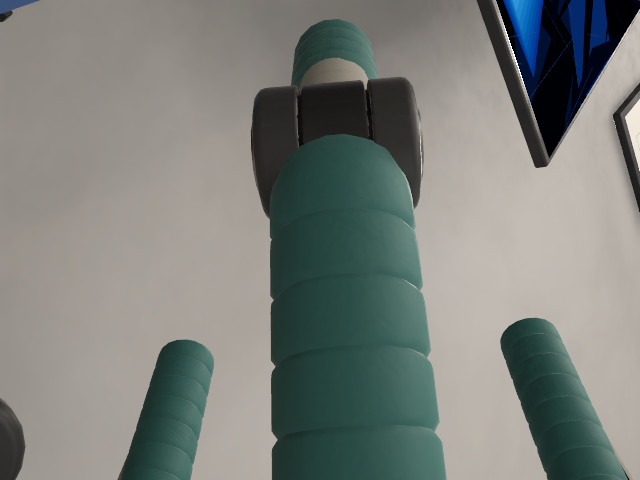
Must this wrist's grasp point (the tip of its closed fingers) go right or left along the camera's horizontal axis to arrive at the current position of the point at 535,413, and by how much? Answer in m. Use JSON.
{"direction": "right", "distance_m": 0.039}

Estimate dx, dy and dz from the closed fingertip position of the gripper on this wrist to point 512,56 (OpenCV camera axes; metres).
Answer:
(0.172, -0.180, 0.428)

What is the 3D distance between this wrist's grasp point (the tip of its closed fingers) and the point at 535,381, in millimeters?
45

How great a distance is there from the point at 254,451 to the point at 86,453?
19.8 cm

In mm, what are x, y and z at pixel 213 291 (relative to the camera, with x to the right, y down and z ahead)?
(-117, 57, 667)

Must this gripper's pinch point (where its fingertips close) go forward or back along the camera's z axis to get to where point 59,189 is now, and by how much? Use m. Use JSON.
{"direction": "forward", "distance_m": 0.430}

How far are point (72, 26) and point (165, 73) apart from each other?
97 mm

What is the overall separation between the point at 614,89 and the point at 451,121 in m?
0.516

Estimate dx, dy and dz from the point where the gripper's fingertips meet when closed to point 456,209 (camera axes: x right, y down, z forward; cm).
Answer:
(20.1, -5.6, 79.0)

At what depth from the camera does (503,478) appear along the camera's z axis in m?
1.030

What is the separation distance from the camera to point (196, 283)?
65.4 centimetres

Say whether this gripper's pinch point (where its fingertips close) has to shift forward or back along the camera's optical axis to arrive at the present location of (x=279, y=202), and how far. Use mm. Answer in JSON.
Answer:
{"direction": "back", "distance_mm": 77}

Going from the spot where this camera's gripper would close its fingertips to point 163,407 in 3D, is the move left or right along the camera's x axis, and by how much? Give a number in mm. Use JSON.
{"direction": "left", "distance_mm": 41}

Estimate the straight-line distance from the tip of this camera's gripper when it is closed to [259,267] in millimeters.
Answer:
577

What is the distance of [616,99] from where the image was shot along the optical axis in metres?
1.221

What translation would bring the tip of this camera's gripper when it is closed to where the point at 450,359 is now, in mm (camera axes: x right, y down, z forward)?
(194, 173, 796)

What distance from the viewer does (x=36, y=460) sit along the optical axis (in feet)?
1.836

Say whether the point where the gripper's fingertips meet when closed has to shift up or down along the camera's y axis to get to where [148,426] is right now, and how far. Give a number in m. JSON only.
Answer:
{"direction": "down", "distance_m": 0.030}

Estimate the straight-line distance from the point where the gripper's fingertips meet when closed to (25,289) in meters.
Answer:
0.498

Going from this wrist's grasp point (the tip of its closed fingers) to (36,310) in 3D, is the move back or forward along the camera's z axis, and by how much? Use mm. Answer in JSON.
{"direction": "forward", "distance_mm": 422}
